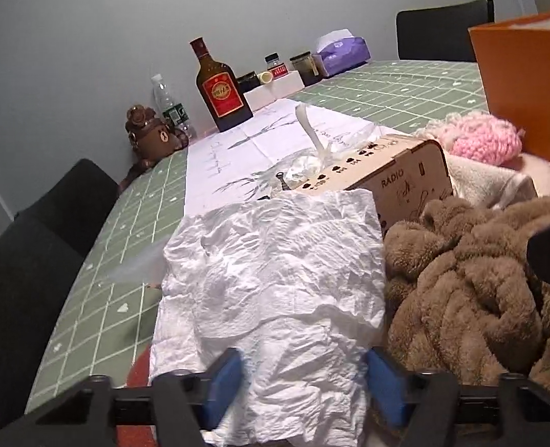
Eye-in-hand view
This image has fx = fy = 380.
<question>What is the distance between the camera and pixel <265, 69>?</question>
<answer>About 1081 mm</answer>
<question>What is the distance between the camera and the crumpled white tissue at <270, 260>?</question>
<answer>About 163 mm</answer>
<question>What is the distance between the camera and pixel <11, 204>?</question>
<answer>About 1052 mm</answer>
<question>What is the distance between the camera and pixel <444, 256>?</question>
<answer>About 152 mm</answer>
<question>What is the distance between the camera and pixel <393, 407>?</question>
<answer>About 98 mm</answer>
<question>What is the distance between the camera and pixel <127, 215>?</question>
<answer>About 665 mm</answer>
